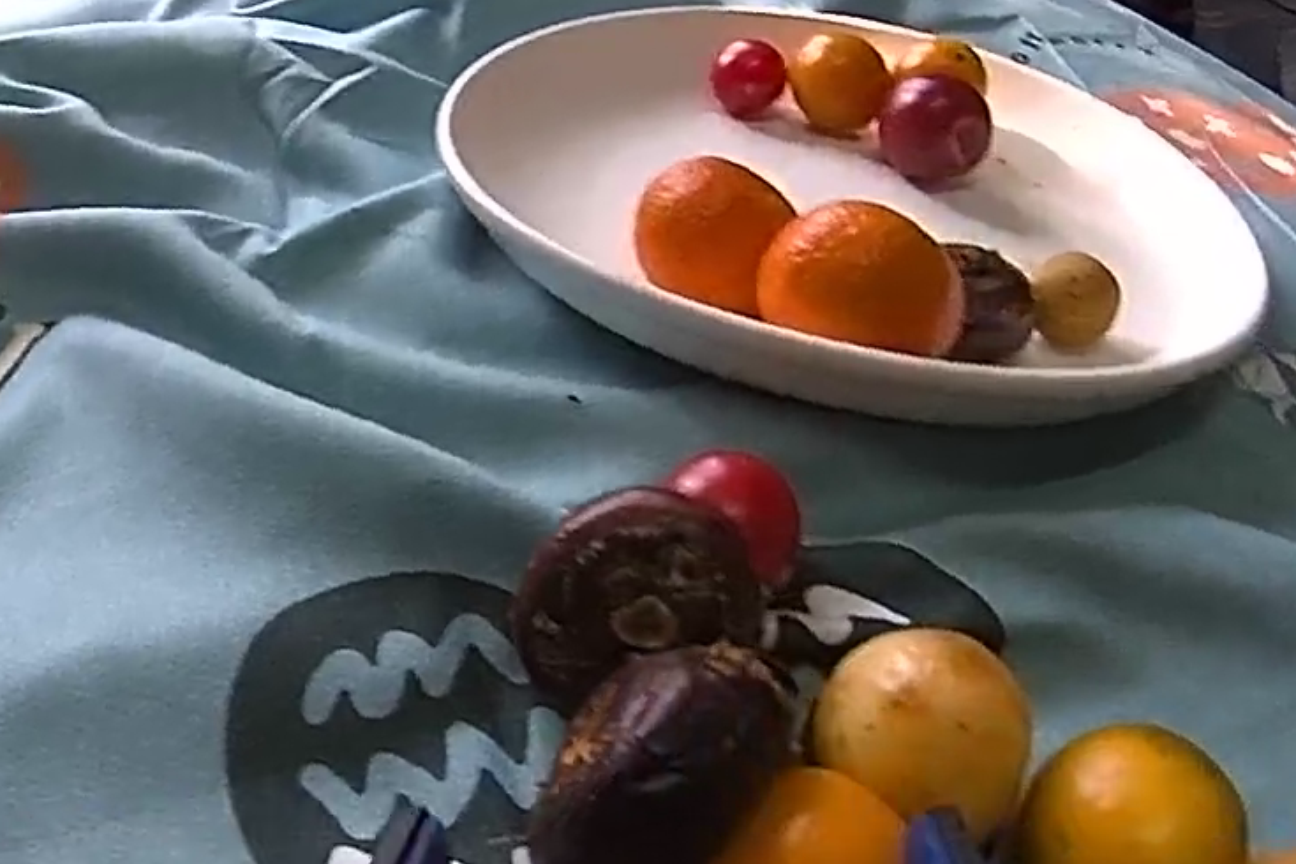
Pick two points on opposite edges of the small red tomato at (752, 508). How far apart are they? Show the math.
Physical span ≈ 2.6 cm
Edge pixels: (700, 455), (798, 554)
Span in the image = sqrt((798 - 700)^2 + (554 - 455)^2) = 139 px
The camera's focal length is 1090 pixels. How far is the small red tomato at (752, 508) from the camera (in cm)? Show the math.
Depth = focal length * physical span / span in the image = 1090 * 2.6 / 139 = 20.4 cm
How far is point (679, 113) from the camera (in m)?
0.372
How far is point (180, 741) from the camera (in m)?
0.176
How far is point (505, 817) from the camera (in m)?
0.177
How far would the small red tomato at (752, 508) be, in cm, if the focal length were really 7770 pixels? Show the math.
Depth = focal length * physical span / span in the image = 7770 * 2.6 / 139 = 145.3 cm
